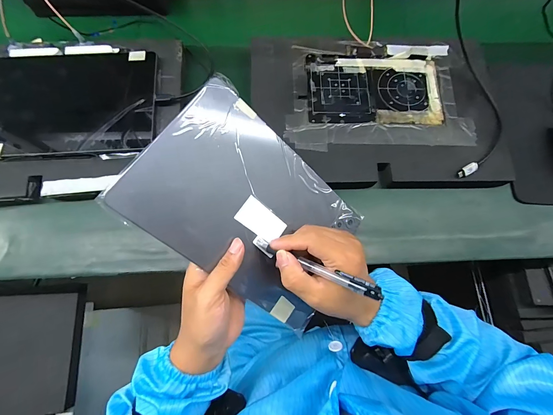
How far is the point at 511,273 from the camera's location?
47.4cm

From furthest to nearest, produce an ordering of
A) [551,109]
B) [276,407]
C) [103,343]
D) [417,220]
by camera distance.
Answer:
[103,343] > [551,109] > [417,220] > [276,407]

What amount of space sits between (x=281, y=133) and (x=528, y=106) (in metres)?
0.429

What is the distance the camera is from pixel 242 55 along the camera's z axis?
1.674 feet

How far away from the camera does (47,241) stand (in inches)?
15.26

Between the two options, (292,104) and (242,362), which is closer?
(292,104)

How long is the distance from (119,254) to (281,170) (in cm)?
26.0

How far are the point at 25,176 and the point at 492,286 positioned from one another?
31.25 inches

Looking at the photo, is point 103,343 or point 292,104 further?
point 103,343

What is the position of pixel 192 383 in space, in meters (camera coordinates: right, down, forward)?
(-0.085, 0.178, 0.276)

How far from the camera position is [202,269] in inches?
11.09

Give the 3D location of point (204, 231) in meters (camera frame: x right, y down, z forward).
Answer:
(-0.075, 0.025, 0.285)

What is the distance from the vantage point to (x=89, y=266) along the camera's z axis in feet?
1.221

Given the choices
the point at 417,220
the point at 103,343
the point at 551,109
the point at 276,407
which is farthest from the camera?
the point at 103,343

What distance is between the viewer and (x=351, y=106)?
1.395ft

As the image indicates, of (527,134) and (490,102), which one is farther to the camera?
(527,134)

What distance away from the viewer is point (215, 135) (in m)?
0.287

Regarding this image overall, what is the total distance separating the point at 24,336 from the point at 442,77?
784mm

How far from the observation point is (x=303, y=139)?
407 millimetres

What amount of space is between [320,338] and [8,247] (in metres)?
0.462

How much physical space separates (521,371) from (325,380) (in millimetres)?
207

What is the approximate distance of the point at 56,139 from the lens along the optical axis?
1.256ft

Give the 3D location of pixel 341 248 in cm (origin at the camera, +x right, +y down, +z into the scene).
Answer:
(6.2, 4.0, 26.3)
